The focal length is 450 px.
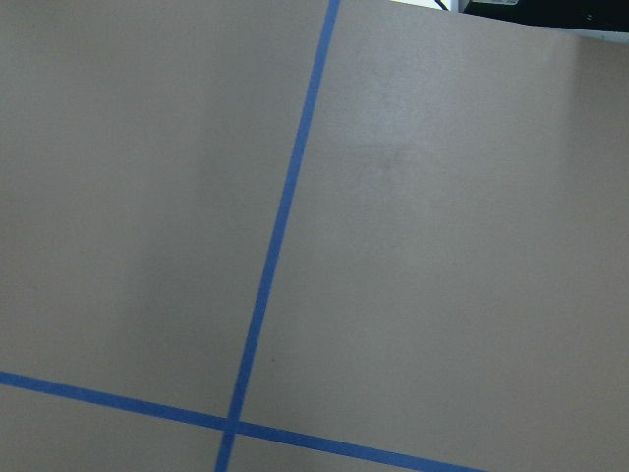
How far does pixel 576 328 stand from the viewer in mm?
384

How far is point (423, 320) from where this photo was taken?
383mm

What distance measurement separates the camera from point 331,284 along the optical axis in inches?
15.20

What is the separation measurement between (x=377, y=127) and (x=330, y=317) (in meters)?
0.173

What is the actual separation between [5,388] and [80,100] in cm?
25.2

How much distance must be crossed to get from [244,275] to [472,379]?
209mm

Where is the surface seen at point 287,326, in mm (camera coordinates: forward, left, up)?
(380, 23, -78)

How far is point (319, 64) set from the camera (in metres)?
0.416

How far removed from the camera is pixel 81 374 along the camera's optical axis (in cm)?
37.1

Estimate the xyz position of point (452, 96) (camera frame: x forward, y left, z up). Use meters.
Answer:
(0.414, -0.126, 0.125)

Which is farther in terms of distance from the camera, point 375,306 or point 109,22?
point 109,22

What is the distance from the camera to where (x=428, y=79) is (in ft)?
1.364

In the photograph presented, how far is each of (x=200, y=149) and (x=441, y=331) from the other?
0.262 meters

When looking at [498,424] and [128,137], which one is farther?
[128,137]

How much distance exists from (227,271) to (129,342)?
3.89 inches

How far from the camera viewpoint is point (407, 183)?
1.314 feet

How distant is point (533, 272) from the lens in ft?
1.281

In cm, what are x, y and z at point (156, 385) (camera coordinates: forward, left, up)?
(37.1, 12.9, -12.4)

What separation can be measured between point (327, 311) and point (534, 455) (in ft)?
0.670

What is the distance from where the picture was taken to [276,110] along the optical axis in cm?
40.8

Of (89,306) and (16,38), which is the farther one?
(16,38)
